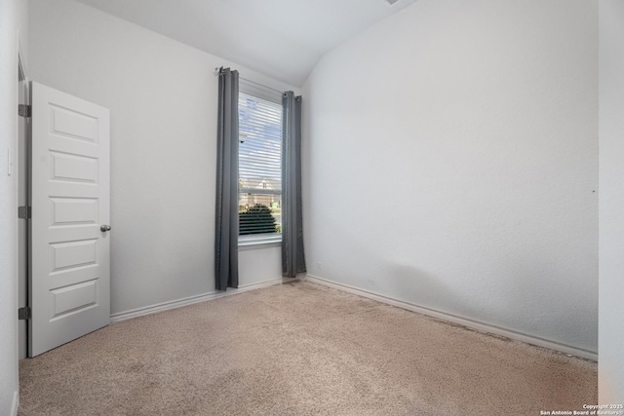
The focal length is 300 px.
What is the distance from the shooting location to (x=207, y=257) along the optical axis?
3590 millimetres

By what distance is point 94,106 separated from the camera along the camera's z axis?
2.64 metres

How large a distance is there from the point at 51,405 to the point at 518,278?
3.30 meters

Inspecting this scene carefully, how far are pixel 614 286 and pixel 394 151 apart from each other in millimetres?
2370

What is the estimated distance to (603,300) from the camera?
50.9 inches

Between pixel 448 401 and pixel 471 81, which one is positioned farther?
pixel 471 81

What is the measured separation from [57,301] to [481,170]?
146 inches

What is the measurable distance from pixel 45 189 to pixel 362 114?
319cm

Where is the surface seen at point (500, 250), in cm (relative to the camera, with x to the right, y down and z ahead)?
(162, 37, 258)

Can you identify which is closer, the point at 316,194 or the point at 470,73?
the point at 470,73

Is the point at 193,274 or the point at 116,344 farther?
the point at 193,274

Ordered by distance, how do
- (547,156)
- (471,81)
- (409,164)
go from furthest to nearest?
(409,164) → (471,81) → (547,156)

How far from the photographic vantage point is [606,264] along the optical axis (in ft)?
4.20

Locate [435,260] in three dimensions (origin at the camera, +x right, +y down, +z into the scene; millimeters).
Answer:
(1244, 531, 3018)

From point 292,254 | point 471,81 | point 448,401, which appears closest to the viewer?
point 448,401

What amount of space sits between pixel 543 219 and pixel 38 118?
3960 millimetres

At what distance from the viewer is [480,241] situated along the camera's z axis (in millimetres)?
2699

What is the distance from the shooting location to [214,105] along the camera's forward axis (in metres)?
3.62

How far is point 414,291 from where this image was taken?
319 cm

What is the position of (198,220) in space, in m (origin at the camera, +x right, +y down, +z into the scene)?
(-1.33, 0.15, 3.51)

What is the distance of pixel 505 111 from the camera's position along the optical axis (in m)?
2.54

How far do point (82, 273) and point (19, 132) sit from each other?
3.90 feet

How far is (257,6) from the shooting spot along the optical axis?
3309 mm
